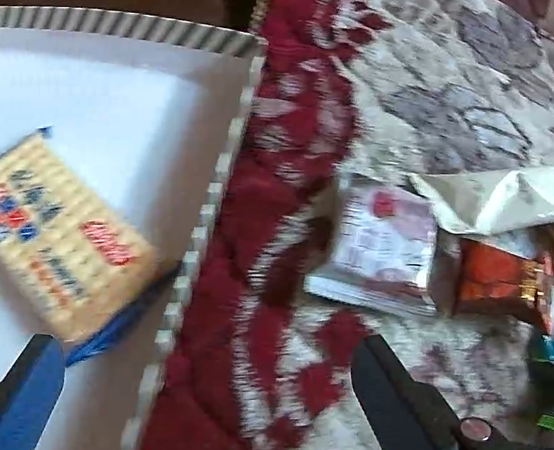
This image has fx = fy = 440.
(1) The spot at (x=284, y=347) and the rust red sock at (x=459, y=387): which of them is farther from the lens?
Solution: Can't see any rust red sock.
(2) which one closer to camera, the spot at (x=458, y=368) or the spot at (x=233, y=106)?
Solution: spot at (x=458, y=368)
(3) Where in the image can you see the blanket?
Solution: (x=424, y=85)
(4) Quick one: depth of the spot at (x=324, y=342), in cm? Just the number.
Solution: 21.1
